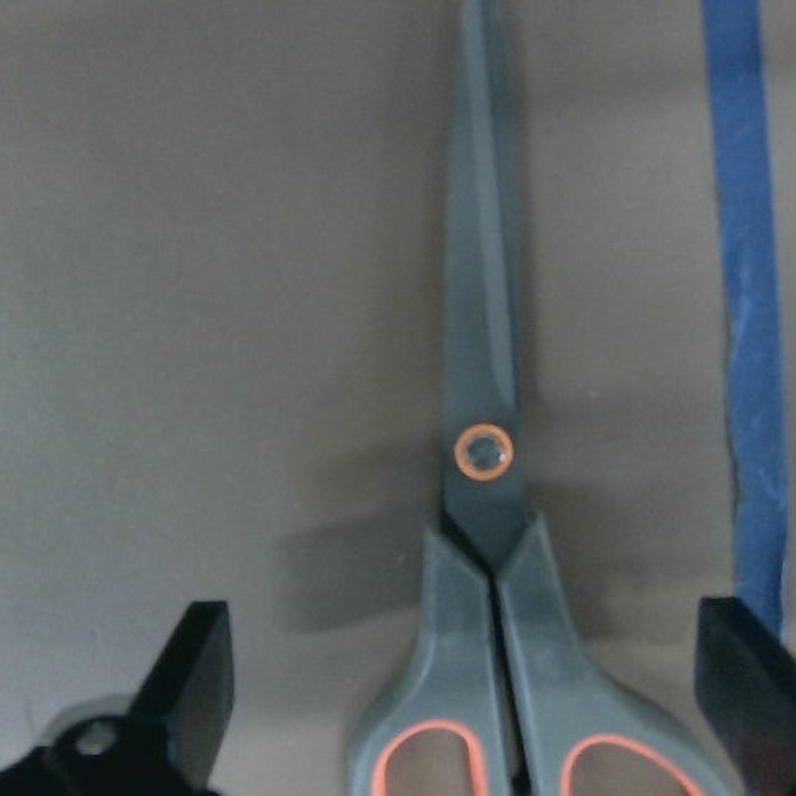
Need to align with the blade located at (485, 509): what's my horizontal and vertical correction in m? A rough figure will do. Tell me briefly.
0.00 m to the right and 0.04 m up, then it's aligned.
